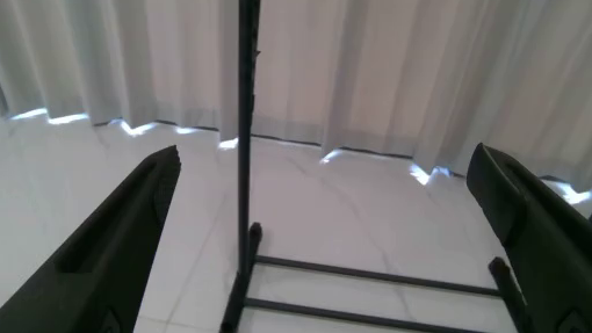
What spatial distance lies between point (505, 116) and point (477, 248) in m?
0.558

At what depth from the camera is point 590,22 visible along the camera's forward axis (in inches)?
47.25

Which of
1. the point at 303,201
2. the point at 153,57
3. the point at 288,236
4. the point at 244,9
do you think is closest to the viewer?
the point at 244,9

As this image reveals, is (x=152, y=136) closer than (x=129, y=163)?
No

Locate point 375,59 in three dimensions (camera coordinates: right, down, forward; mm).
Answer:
(290, -389, 1370)

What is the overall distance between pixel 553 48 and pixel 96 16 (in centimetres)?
159.7

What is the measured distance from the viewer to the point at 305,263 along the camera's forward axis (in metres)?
1.026

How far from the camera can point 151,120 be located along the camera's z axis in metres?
1.576

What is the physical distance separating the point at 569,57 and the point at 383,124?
2.155 feet

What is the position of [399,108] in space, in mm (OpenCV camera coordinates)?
(405, -225, 1463)

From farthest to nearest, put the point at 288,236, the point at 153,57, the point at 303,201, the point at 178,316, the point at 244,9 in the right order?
the point at 153,57
the point at 303,201
the point at 288,236
the point at 178,316
the point at 244,9

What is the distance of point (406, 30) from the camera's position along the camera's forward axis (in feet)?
4.252

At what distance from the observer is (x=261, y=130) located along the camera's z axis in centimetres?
157.8

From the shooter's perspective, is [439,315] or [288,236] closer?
[439,315]

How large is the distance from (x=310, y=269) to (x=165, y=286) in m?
0.375

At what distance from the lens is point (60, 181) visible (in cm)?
121.1

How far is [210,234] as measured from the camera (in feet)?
3.597

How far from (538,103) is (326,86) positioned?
30.49 inches

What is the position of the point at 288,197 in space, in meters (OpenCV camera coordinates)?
(-0.025, 0.108, 1.284)

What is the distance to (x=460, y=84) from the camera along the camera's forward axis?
4.331ft

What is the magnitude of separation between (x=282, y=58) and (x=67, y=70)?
84.3cm

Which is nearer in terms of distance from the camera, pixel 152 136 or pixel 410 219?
pixel 410 219

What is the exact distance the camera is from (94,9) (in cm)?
133.8
